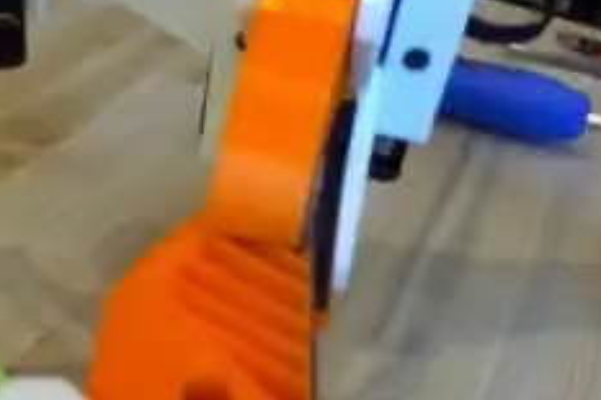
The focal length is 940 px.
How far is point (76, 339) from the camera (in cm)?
42.6
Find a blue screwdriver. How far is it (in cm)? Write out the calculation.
Position in the image: (501, 99)
Opposite edges: (519, 140), (538, 73)
Size in pixels = sqrt((538 - 519)**2 + (140 - 73)**2) = 70 px
Actual size ~ 4.7 cm
Distance from the camera = focal length * actual size / size in pixels = 940 * 4.7 / 70 = 63.1 cm
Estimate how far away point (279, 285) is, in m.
0.16
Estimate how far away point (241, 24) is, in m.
0.20
